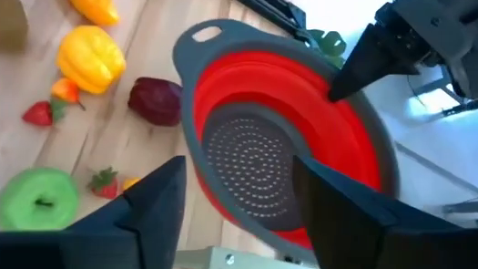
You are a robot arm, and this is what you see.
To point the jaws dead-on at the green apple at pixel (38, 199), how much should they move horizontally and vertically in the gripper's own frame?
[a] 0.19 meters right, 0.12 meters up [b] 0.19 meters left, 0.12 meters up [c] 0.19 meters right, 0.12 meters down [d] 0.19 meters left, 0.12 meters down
d
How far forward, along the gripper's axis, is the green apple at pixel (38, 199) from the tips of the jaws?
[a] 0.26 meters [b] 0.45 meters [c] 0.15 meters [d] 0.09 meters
c
